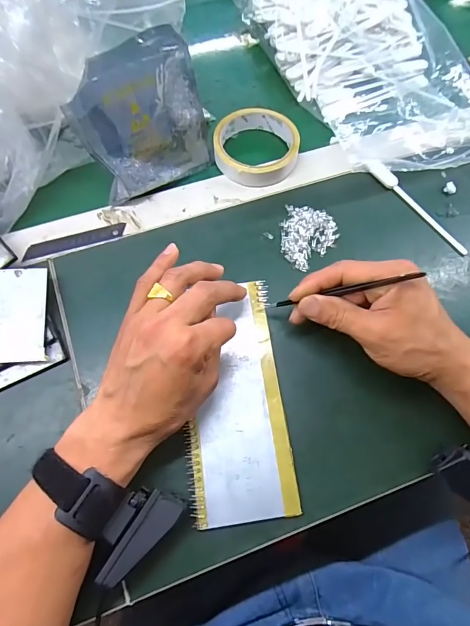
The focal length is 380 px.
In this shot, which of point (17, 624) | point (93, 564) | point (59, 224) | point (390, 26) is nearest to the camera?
point (17, 624)

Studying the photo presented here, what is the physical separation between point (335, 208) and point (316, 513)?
0.946 feet

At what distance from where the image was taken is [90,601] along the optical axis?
0.881 ft

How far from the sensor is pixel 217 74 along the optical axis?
46.7 centimetres

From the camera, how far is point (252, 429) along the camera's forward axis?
1.047 ft

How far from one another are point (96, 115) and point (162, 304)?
194 millimetres

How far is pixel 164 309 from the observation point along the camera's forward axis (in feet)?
0.90

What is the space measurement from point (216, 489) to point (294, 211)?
0.27 meters

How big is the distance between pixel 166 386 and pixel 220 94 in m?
0.36

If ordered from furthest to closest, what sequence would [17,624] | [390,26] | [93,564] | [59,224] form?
[390,26], [59,224], [93,564], [17,624]

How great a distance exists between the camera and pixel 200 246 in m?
0.38

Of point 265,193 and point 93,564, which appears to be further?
point 265,193

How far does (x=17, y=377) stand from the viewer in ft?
1.07

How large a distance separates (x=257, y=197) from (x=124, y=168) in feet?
0.45

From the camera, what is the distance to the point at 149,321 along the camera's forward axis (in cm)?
26.9

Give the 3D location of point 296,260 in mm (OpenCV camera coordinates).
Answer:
(60, -52, 377)

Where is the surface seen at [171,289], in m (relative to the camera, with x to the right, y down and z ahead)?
(-0.047, -0.017, 0.283)

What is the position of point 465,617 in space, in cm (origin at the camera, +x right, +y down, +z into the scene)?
(24.6, 32.5, 40.9)

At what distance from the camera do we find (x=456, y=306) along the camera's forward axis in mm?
372

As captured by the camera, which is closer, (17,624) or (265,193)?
(17,624)

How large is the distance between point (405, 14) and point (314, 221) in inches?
11.76

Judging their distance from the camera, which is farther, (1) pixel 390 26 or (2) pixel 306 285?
(1) pixel 390 26

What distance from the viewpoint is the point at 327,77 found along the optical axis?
0.45 m
